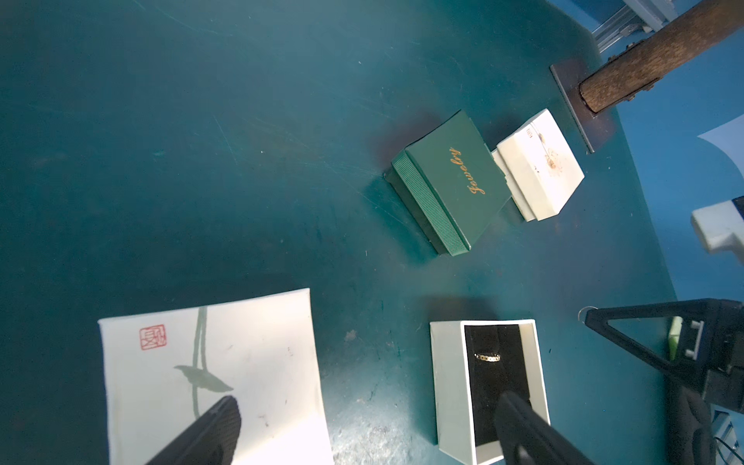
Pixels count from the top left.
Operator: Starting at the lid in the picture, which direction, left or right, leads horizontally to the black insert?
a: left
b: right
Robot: b
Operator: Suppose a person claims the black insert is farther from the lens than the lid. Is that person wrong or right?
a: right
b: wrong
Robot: a
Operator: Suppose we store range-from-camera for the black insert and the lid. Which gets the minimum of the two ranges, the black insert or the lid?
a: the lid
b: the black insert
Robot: a
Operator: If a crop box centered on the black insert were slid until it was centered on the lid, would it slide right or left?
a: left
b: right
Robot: a
